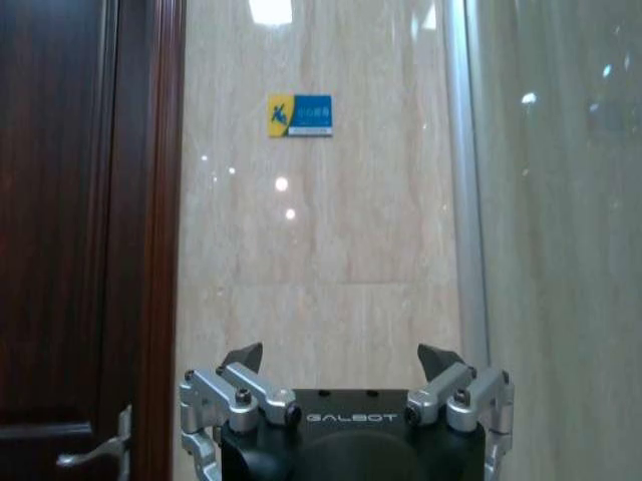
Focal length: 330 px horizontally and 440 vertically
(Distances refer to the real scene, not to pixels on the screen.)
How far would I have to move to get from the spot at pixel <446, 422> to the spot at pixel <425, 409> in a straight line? 1.1 centimetres.
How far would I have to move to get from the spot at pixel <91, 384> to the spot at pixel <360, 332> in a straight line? 52.1 centimetres.
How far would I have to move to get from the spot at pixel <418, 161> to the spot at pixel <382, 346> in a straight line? 26.0 centimetres.
